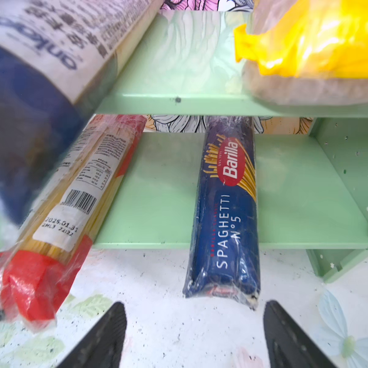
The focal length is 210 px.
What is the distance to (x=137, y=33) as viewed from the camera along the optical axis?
150 mm

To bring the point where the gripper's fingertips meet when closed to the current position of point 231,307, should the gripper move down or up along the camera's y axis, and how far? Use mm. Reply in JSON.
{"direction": "down", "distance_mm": 113}

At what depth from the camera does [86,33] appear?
0.102 m

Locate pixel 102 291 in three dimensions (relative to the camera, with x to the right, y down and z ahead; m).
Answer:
(-0.122, 0.152, 0.311)

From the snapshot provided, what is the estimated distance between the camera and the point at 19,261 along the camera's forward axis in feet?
0.550

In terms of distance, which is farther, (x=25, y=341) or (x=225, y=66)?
(x=25, y=341)

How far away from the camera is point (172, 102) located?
0.113m

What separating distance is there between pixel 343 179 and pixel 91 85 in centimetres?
31.8

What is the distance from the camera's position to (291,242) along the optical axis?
0.218 meters

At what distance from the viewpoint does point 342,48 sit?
7.4 centimetres

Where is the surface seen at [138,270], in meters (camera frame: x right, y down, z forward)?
(-0.071, 0.131, 0.329)

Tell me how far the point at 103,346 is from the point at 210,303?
0.852ft

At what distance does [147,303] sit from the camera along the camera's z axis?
29.7cm

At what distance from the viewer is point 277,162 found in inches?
11.88

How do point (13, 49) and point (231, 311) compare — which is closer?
point (13, 49)

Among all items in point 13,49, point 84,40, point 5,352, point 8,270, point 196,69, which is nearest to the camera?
point 13,49

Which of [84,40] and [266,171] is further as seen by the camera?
[266,171]

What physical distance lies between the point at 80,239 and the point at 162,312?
0.540ft

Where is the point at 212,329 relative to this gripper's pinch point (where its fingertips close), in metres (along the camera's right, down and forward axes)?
(0.036, 0.131, 0.180)

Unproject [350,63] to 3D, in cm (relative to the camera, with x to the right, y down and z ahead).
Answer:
(6.2, -4.2, 7.5)

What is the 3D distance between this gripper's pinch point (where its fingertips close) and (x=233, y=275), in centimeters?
7.4

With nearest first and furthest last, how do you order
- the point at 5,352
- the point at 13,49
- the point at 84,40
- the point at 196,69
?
the point at 13,49
the point at 84,40
the point at 196,69
the point at 5,352

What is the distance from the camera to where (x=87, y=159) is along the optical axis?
0.838 feet

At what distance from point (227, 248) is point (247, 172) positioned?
0.308 feet

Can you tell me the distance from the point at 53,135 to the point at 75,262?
0.521ft

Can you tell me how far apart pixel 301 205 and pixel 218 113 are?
7.71 inches

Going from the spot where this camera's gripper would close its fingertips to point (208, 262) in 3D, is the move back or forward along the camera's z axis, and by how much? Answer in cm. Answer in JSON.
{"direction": "forward", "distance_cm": 7.2}
